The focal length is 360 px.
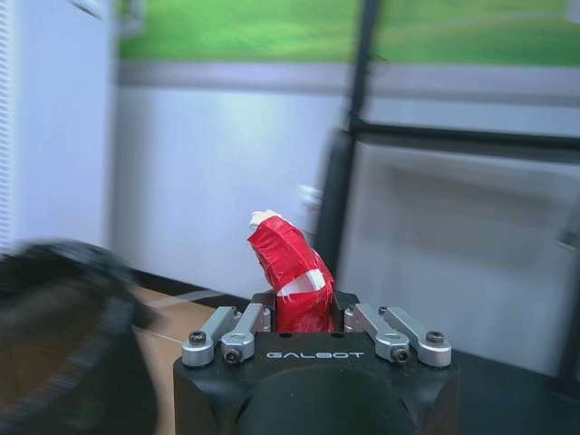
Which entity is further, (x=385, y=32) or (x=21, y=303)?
(x=385, y=32)

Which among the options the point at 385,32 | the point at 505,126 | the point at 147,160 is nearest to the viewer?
the point at 505,126

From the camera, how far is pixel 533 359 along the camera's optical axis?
0.87 metres

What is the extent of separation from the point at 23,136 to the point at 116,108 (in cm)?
48.9

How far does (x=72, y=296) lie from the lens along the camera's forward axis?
434 millimetres

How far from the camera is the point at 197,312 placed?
1.10 m

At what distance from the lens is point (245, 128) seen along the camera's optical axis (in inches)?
41.62

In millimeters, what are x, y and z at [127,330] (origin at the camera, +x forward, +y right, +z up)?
(335, -150, -105)

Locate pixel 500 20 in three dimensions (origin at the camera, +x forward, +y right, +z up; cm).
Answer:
(81.2, 49.7, 46.2)

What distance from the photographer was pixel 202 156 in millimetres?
1116

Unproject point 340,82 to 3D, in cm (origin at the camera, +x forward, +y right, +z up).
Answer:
(95.0, 14.7, 36.9)

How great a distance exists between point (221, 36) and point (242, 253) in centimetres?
65.4

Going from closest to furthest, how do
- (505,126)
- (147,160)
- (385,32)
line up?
(505,126) → (385,32) → (147,160)

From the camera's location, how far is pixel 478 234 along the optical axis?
88.1 cm

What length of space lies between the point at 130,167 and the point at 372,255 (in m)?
0.85

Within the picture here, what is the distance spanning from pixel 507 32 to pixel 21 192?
1156mm

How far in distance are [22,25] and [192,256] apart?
2.373ft

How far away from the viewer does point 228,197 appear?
110.2 cm

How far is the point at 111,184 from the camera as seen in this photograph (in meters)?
1.24

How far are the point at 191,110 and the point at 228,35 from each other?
24.6cm

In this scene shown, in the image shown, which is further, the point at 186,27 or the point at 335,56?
the point at 186,27

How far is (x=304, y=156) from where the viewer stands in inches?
39.62

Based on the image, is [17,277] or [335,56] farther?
[335,56]
